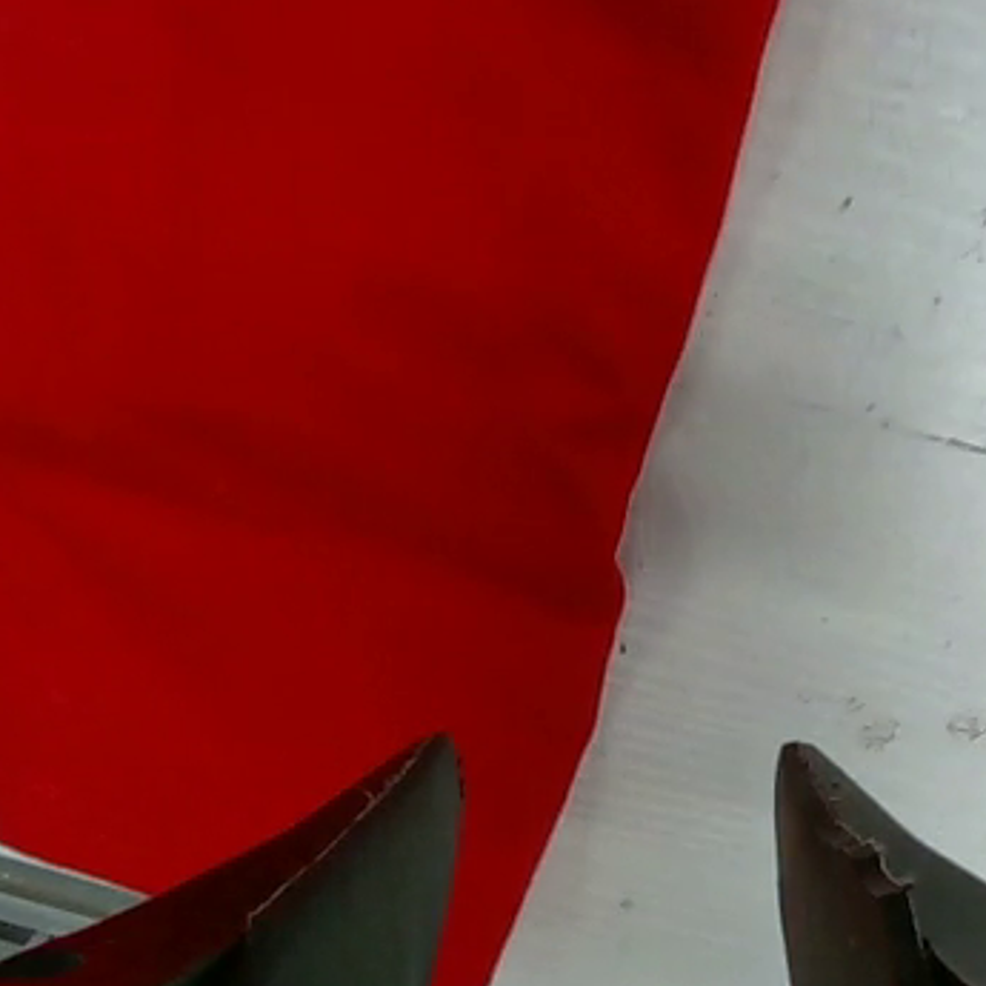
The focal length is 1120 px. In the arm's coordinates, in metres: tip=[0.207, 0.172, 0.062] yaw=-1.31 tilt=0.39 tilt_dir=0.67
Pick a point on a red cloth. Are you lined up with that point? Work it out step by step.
Red cloth: pixel (218, 298)
Where the gripper would land: (674, 596)
Gap right in the image ≈ -0.070 m
Gap up in the image ≈ 0.050 m
Image right, in the arm's axes = (cos(yaw), sin(yaw)) = (cos(-1.31), sin(-1.31)) = (0.258, -0.966)
Image up, in the arm's axes = (-sin(yaw), cos(yaw)) = (0.966, 0.258)
Move = gap right × image right + gap up × image up = -0.070 × (0.258, -0.966) + 0.050 × (0.966, 0.258) = (0.030, 0.081) m
New position = tip + move = (0.207, 0.172) + (0.030, 0.081) = (0.237, 0.253) m
Length of the move = √(0.030² + 0.081²) = 0.086 m
Lined up (within 0.02 m)? 0.086 ≥ 0.02, so no
